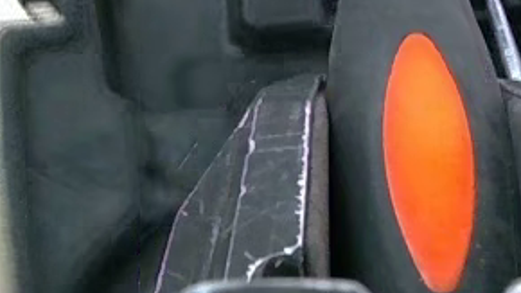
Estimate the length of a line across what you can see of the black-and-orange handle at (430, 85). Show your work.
Actual size: about 2.2 cm
Opposite edges: (327, 99), (497, 77)
Size in pixels = sqrt((497 - 327)^2 + (99 - 77)^2) = 171 px
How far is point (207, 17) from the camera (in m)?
0.183
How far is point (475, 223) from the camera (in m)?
0.079
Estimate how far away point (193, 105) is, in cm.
17.0
